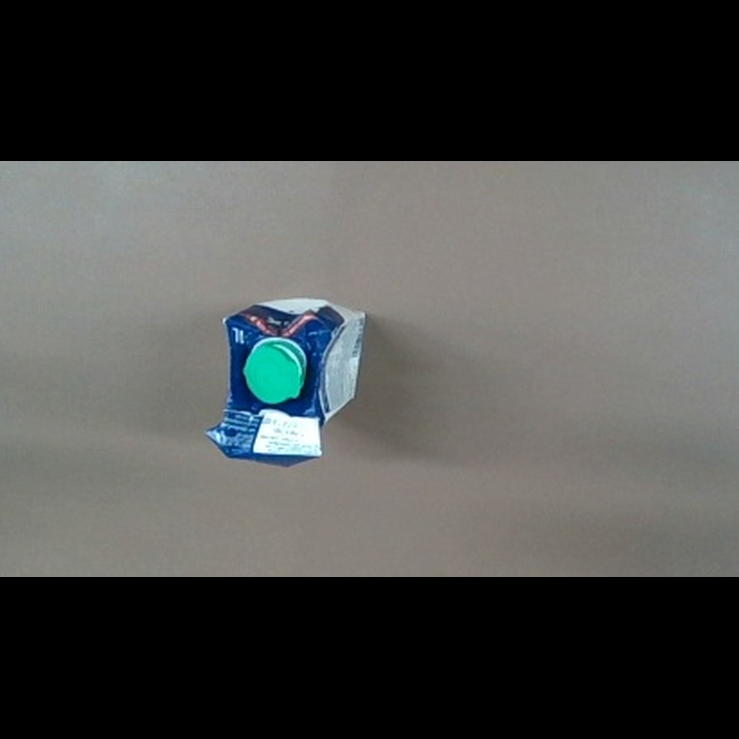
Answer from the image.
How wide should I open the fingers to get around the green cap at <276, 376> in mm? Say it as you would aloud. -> thirty-two millimetres
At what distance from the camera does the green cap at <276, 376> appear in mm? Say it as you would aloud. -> three hundred fifty-nine millimetres
